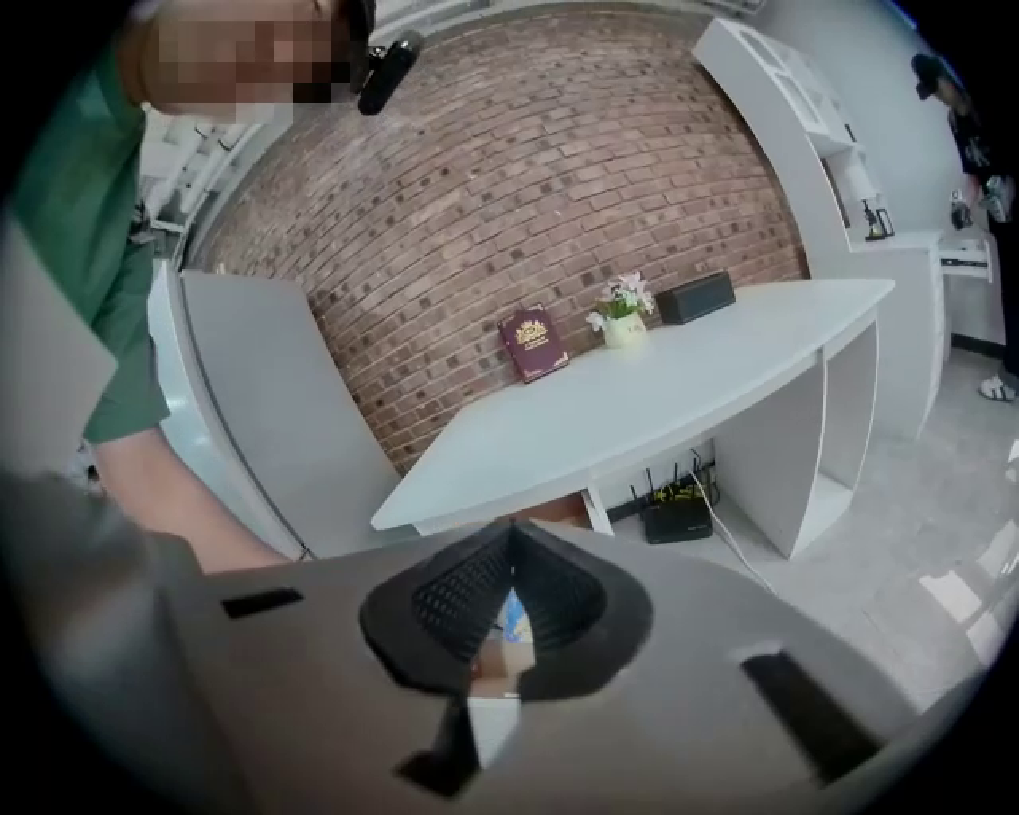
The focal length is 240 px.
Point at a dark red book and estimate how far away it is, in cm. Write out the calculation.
Position in the image: (535, 349)
Opposite edges: (510, 354), (554, 332)
Span in pixels = sqrt((554 - 510)**2 + (354 - 332)**2) = 49 px
True span ~ 15.5 cm
Distance from the camera = focal length * true span / span in pixels = 240 * 15.5 / 49 = 75.9 cm
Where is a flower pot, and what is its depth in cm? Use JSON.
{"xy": [624, 331], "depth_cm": 63.5}
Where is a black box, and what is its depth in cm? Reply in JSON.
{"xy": [706, 295], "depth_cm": 52.9}
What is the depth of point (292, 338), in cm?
63.7
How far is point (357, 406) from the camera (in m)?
0.938
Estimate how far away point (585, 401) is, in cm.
42.1
